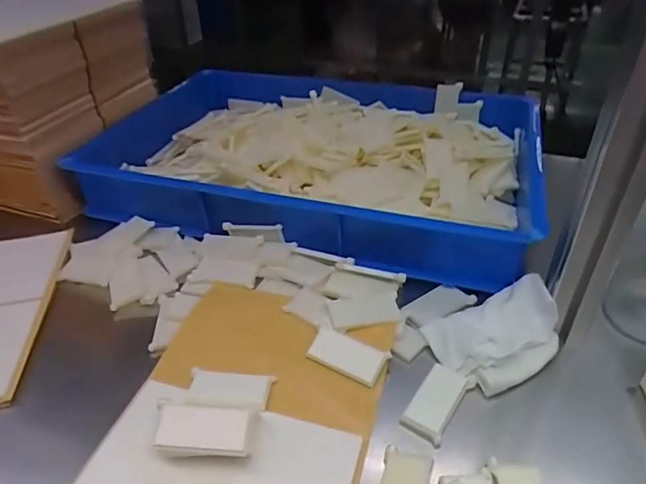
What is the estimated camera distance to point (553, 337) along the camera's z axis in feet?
1.531

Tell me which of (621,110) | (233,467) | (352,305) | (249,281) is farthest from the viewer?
(249,281)

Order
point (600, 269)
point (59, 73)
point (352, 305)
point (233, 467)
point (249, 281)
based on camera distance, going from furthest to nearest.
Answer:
point (59, 73)
point (249, 281)
point (352, 305)
point (600, 269)
point (233, 467)

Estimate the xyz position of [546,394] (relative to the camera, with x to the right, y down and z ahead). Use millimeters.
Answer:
(235, 161, 514)

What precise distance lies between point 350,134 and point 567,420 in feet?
1.431

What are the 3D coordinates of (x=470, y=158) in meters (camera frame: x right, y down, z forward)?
(0.199, -0.113, 0.657)

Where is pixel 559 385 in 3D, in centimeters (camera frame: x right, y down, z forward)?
(24.7, 15.0, 50.9)

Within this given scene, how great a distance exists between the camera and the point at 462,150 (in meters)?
0.661

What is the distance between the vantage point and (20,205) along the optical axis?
711 millimetres

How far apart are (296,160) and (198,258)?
17.5cm

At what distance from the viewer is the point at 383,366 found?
456 millimetres

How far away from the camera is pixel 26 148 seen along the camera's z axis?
2.115 ft

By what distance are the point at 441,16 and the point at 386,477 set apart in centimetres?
222.4

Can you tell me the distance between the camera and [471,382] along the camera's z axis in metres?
0.448

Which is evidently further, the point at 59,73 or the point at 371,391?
the point at 59,73

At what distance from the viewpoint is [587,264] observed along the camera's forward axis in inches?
16.98

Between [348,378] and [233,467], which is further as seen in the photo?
[348,378]

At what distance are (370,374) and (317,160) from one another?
1.048ft

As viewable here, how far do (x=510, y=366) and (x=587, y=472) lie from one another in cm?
15.9

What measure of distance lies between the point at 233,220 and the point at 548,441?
1.413ft

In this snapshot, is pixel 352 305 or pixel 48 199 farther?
pixel 48 199

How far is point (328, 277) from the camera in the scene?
0.548 meters

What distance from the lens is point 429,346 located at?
0.487 m
